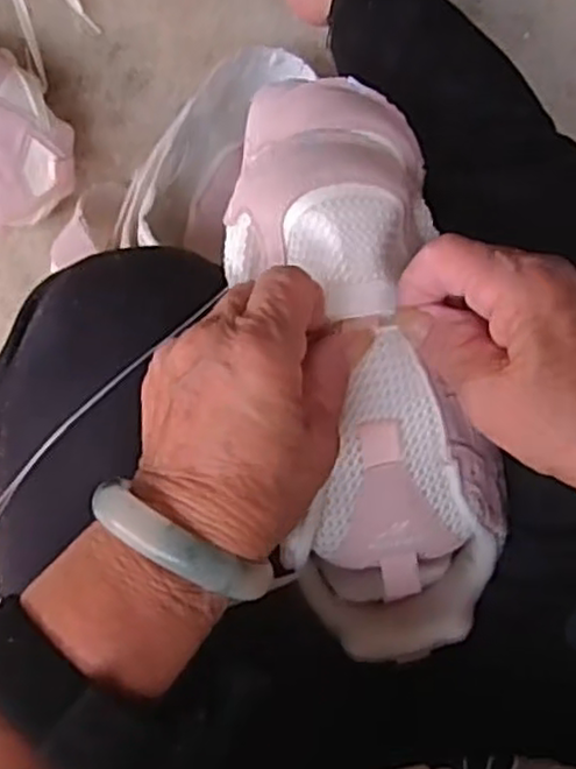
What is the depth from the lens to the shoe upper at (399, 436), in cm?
34.2
